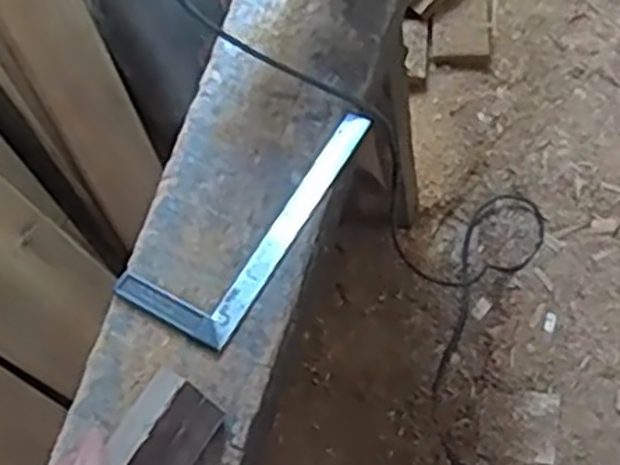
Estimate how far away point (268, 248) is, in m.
0.89
